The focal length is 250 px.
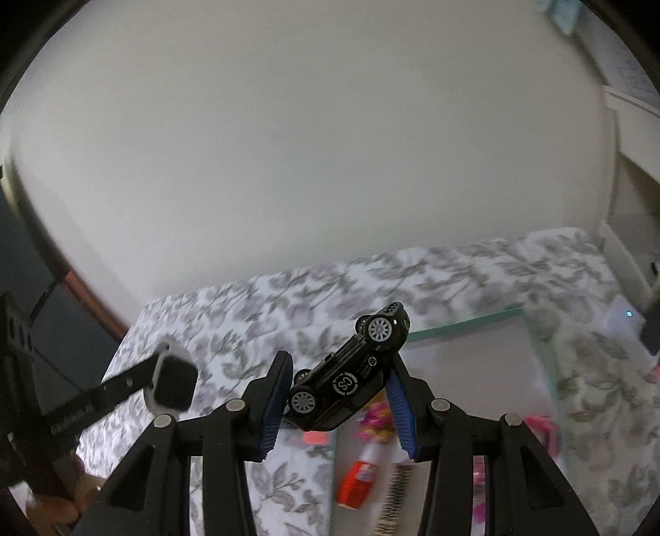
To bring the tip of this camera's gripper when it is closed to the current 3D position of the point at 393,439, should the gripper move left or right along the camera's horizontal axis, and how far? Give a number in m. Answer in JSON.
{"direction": "right", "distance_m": 0.061}

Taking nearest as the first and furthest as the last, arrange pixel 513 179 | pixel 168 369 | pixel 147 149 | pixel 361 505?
pixel 168 369 → pixel 361 505 → pixel 513 179 → pixel 147 149

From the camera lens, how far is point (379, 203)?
40.4 centimetres

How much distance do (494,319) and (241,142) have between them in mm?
476

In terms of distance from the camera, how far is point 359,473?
0.655 feet

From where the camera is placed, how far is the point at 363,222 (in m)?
0.43

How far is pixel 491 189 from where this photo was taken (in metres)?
0.33

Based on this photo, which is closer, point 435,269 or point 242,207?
point 435,269

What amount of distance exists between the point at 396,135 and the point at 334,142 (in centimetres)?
9.7

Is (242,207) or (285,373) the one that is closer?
(285,373)

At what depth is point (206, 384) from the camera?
387mm

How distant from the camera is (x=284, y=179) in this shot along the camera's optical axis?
1.339 feet

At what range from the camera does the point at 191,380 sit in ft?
0.47

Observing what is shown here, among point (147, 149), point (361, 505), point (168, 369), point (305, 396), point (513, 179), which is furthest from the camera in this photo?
point (147, 149)

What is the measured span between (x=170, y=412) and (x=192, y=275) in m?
0.63

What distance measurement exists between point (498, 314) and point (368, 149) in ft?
0.98

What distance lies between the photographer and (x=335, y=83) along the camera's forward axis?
28.1 centimetres

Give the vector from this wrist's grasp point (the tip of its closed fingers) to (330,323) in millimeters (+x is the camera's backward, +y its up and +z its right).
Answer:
(-251, -12, -7)

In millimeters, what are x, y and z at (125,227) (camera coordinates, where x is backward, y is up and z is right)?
(-589, 201, -670)

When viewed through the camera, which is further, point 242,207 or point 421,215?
point 242,207

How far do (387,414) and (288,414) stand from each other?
0.17 meters

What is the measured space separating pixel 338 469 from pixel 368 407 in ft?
0.25

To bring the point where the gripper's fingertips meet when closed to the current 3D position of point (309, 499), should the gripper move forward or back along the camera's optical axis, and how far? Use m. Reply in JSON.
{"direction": "forward", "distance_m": 0.081}

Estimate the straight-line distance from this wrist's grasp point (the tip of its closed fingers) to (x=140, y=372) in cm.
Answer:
13.6

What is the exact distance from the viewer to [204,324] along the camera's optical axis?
514 millimetres

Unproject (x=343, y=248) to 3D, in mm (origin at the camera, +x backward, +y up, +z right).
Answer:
(-483, 80, 17)

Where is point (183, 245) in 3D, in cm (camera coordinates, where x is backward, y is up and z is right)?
(-58.6, 11.9, -40.3)
